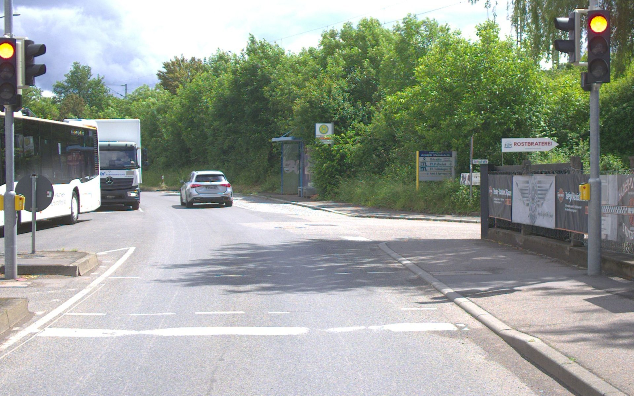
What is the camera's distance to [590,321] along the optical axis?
33.7 ft

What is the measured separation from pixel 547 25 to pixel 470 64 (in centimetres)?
1813

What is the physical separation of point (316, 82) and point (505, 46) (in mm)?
17169

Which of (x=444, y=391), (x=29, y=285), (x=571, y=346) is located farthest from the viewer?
(x=29, y=285)

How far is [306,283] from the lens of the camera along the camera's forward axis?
14.8 meters

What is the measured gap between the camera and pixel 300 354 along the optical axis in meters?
9.33

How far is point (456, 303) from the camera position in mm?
12357

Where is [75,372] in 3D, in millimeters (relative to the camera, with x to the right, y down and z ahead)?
(-1813, 1338, 8550)

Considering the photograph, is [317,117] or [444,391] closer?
[444,391]

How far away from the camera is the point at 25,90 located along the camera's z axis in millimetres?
14684

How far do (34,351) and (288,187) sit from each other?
175ft

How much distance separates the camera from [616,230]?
45.8ft

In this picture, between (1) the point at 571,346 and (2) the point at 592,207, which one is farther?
(2) the point at 592,207

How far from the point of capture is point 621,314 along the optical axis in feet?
34.7

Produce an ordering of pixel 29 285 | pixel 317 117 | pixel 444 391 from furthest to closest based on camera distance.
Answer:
1. pixel 317 117
2. pixel 29 285
3. pixel 444 391

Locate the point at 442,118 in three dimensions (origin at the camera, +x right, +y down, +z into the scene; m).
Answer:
(4.90, -2.87, 43.46)

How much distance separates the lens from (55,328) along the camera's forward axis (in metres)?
10.8

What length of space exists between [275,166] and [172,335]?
55.7m

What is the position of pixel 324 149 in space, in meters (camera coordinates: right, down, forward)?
(0.40, -1.96, 49.95)

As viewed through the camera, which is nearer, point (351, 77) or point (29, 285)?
point (29, 285)

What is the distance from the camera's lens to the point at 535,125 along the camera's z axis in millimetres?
40720

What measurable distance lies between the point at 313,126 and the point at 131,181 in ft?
35.8

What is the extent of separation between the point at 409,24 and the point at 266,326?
46413 mm
